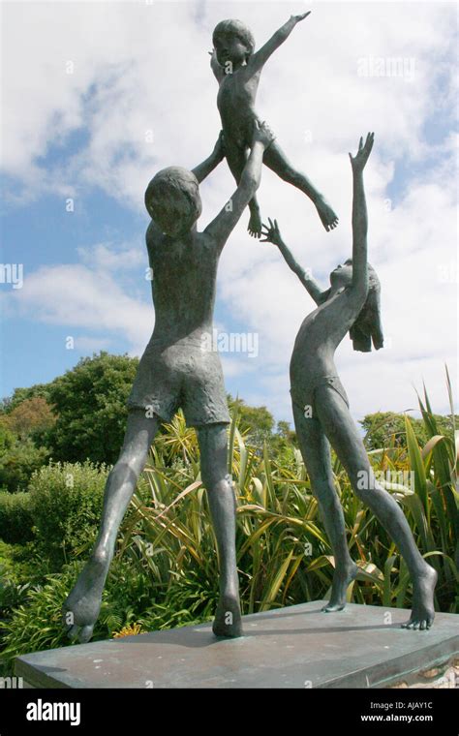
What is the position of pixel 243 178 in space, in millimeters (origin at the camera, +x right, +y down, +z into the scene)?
(71, -958, 3207)

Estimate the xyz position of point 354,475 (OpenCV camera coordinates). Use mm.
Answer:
(648, 558, 3275)

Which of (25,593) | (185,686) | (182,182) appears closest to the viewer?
(185,686)

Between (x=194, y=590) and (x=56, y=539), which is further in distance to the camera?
(x=56, y=539)

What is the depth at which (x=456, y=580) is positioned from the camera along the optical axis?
15.7 ft

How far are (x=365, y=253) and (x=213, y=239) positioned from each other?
92 cm

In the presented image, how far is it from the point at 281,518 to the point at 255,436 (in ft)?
13.0

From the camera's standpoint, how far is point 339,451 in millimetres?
3322

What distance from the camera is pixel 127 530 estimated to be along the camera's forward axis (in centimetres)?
559

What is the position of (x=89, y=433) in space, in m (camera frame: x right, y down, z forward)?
(-3.80, 1.78, 17.22)

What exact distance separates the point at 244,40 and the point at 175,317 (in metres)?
1.61

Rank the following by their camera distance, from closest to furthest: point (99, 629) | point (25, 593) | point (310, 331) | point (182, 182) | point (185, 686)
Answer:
point (185, 686) → point (182, 182) → point (310, 331) → point (99, 629) → point (25, 593)

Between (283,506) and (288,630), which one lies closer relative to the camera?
(288,630)

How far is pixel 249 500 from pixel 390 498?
2352mm

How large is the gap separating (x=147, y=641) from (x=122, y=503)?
0.79 m

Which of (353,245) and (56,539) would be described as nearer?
(353,245)

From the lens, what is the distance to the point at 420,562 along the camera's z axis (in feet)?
10.6

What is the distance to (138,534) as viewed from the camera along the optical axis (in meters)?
6.77

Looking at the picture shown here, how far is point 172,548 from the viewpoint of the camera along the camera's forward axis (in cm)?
573

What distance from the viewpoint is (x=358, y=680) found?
251 centimetres

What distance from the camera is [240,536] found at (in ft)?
18.2

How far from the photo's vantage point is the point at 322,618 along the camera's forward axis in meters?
3.44

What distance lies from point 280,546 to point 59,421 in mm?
14323
